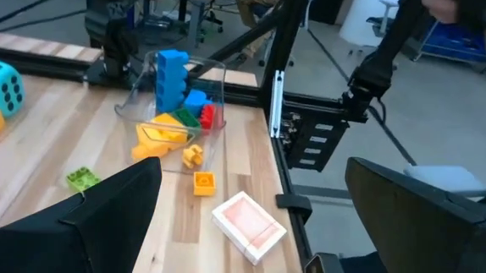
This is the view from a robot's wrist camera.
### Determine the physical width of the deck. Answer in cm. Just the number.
9.1

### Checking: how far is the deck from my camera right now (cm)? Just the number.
39.4

